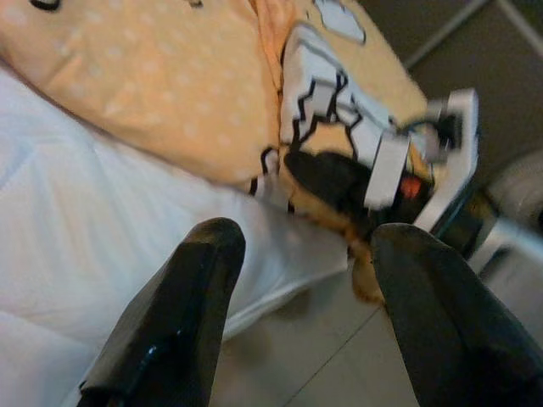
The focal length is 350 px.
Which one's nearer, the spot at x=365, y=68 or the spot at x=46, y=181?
Closer: the spot at x=46, y=181
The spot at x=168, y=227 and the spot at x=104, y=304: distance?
About 6.3 centimetres apart.
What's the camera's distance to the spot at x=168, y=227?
About 24.2 centimetres from the camera.
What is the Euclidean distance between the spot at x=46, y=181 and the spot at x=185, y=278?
My estimate is 17.7 centimetres.
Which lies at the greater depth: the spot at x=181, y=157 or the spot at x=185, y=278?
The spot at x=181, y=157 is deeper.
